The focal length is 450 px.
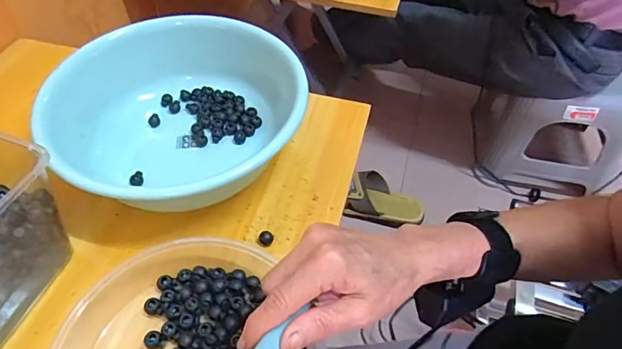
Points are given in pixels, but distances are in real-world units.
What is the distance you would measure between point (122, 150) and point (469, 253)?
1.324 feet

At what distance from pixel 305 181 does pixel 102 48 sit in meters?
0.288

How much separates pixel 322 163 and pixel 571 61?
1.957ft

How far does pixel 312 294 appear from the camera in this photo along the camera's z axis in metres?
0.292

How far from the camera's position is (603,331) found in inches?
16.30

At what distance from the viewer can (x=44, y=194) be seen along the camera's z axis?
413 millimetres

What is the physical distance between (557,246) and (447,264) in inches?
4.16

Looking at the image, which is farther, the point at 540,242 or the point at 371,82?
the point at 371,82

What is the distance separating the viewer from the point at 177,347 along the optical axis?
1.353 ft

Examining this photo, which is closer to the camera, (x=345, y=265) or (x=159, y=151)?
(x=345, y=265)

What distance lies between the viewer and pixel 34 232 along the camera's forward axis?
0.409m

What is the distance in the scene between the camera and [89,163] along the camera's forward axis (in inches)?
19.38

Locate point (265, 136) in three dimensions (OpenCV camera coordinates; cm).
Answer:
(-6.2, -5.2, 59.4)

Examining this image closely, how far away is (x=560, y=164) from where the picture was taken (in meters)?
1.097

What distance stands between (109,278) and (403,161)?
88.8cm

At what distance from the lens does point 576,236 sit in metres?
0.366

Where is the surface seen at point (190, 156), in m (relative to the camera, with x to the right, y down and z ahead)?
(-0.154, -0.024, 0.569)

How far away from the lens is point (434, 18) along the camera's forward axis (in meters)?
1.015

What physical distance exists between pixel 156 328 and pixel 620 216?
40.6 centimetres

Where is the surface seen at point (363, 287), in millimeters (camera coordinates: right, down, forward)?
(32, 71, 297)

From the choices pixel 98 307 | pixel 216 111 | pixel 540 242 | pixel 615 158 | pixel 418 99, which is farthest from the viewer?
pixel 418 99

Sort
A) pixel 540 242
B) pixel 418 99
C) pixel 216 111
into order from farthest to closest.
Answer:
pixel 418 99 > pixel 216 111 > pixel 540 242

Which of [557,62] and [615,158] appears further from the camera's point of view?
[615,158]
